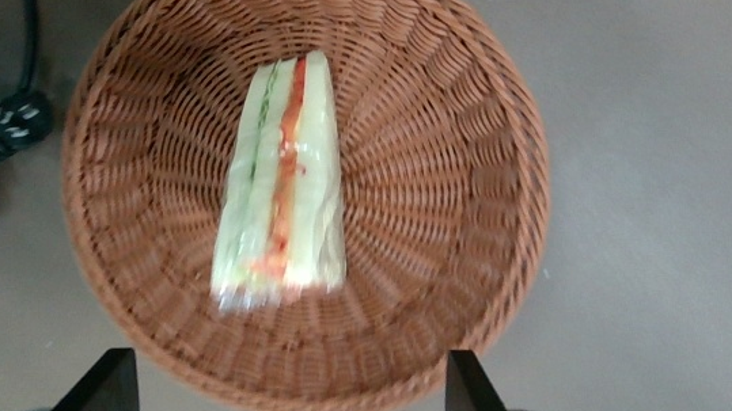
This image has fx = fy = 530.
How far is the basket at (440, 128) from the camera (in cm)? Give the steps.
Real size: about 28.9 cm
Opposite edges: (121, 325), (489, 31)
Apparent size = sqrt((489 - 121)^2 + (325 - 31)^2) = 471 px
Distance from the camera = focal length * real size / apparent size = 530 * 28.9 / 471 = 32.5 cm
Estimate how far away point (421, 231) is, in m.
0.347
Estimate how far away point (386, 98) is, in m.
0.332
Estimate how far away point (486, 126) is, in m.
0.310
